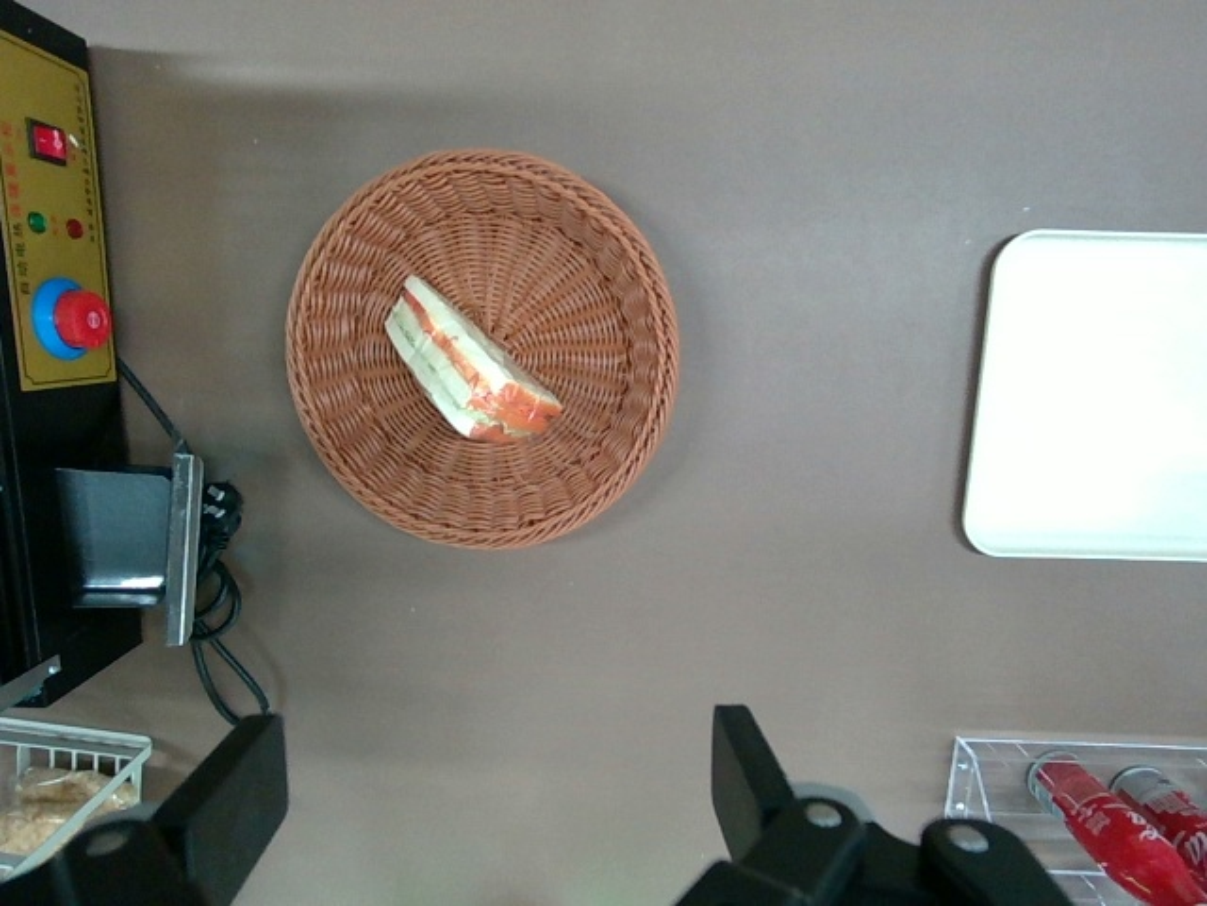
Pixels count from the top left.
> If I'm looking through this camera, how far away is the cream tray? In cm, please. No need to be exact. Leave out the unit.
59
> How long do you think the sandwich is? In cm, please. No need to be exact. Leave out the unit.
14
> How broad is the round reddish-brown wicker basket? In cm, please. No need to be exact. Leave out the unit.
29
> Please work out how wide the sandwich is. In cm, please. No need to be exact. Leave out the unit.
6
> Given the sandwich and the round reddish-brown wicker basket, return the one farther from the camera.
round reddish-brown wicker basket
